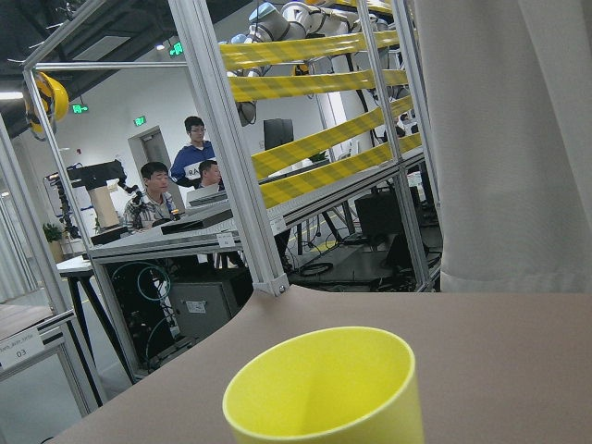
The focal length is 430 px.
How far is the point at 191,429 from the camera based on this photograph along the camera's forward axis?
1.046 ft

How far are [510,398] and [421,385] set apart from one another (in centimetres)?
5.7

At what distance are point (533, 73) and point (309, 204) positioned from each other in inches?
36.50

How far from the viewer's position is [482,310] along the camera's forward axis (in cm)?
37.1

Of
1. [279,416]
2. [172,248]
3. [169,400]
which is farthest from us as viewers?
[172,248]

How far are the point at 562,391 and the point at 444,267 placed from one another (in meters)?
0.789

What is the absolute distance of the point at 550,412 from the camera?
0.236 m

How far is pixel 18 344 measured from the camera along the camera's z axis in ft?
2.763

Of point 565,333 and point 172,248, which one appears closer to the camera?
point 565,333

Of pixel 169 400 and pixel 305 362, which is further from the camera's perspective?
pixel 169 400

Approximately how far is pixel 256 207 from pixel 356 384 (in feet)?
1.146

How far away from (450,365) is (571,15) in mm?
694

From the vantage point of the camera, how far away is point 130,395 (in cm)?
39.1

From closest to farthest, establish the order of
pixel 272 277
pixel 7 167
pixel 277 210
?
1. pixel 272 277
2. pixel 7 167
3. pixel 277 210

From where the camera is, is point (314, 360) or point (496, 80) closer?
point (314, 360)

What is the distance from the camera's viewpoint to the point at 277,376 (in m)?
0.198

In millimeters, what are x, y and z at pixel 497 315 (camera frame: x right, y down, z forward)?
(166, 76, 354)

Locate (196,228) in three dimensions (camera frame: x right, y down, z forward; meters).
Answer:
(-0.418, 0.018, 1.805)

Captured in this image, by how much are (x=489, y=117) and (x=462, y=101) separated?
0.068 meters

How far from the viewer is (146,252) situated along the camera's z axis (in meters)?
1.829

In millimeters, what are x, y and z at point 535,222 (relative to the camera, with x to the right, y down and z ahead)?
(501, -3, 899)

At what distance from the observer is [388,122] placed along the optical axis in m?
2.192

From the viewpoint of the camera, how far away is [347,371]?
0.659 ft
